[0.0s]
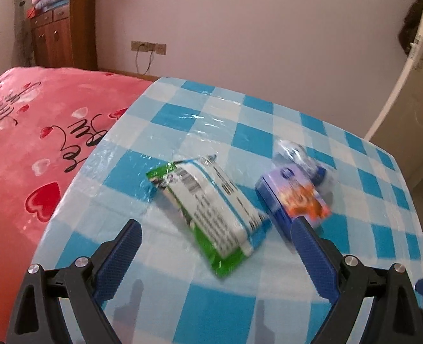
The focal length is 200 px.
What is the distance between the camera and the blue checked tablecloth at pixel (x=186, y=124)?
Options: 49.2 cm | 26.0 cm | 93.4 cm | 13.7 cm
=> 26.0 cm
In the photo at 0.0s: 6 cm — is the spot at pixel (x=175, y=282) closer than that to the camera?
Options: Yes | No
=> No
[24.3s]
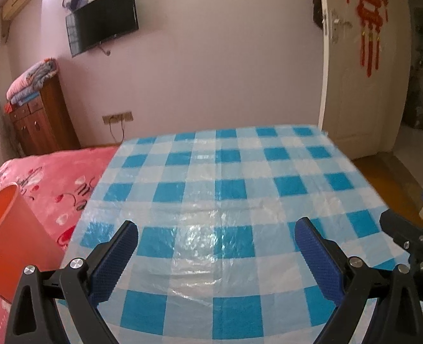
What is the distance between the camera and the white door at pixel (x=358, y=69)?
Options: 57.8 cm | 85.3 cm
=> 85.3 cm
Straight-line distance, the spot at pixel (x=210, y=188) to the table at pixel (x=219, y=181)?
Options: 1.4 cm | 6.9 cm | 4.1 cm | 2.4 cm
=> 2.4 cm
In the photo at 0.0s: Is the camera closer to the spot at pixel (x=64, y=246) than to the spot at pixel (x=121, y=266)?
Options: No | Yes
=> No
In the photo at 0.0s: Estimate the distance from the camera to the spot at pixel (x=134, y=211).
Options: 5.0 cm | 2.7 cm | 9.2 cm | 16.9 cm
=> 16.9 cm
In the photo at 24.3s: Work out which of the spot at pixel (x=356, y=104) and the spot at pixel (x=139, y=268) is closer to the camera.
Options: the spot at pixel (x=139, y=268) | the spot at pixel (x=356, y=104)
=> the spot at pixel (x=139, y=268)
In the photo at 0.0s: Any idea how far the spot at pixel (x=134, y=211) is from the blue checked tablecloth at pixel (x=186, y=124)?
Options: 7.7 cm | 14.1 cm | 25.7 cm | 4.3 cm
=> 14.1 cm
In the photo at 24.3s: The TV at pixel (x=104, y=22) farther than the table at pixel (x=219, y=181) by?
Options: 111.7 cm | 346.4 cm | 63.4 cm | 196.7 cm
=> 63.4 cm
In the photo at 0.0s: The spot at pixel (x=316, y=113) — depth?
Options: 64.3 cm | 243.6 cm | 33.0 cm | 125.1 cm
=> 125.1 cm
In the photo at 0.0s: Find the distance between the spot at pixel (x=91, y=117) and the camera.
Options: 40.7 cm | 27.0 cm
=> 40.7 cm
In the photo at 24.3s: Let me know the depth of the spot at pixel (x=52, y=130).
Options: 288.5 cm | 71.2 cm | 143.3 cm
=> 143.3 cm
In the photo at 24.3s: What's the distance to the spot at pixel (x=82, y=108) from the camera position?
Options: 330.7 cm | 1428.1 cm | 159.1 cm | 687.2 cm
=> 159.1 cm
